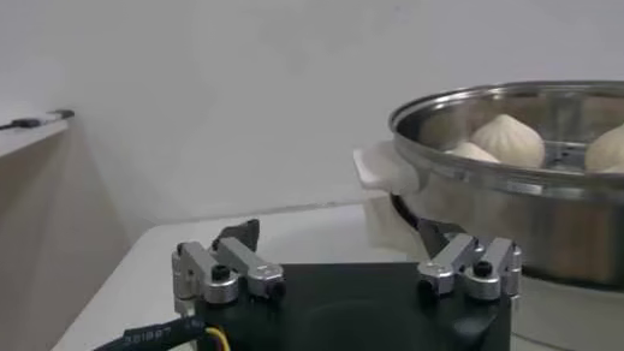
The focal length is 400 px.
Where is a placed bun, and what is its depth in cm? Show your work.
Position in the image: (505, 136)
Endpoints: (485, 124), (541, 162)
Size in the image = √((541 - 485)² + (162 - 124)²) = 68 px
Actual size ≈ 6.6 cm
Distance from the camera = focal length × actual size / size in the image = 400 × 6.6 / 68 = 38.8 cm
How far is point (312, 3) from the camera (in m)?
0.602
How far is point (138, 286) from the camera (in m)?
0.524
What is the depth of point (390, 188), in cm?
31.5
